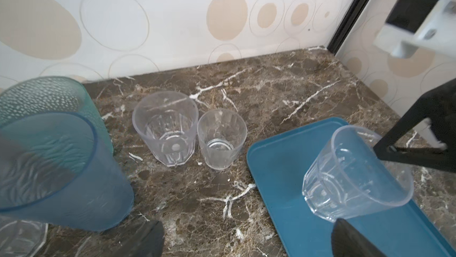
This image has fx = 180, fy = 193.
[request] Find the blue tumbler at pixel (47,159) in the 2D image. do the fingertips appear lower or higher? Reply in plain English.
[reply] The fingertips are lower in the 2D image.
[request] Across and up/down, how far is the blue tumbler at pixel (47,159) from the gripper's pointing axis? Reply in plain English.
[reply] To line the gripper up with the blue tumbler at pixel (47,159) in its own frame, it should move 20.9 cm left and 2.4 cm down.
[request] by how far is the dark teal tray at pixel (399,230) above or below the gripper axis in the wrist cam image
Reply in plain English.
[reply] Around 19.6 cm down, I think.
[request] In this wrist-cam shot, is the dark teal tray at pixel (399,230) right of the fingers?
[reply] Yes
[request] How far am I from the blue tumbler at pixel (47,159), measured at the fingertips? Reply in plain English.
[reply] The fingertips are 23.0 cm from the blue tumbler at pixel (47,159).
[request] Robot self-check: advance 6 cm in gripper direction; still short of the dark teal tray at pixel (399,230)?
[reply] Yes
